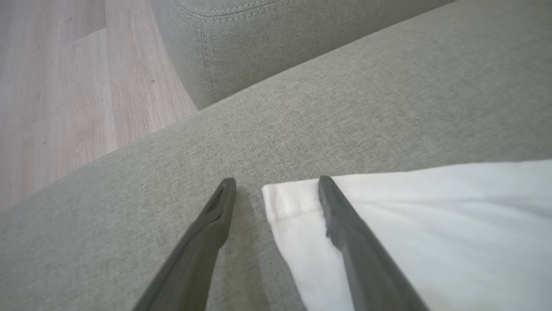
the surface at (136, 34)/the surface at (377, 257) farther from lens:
surface at (136, 34)
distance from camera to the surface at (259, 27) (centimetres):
20
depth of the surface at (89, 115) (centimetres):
57
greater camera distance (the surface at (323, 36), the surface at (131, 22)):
surface at (131, 22)
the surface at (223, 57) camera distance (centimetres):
21
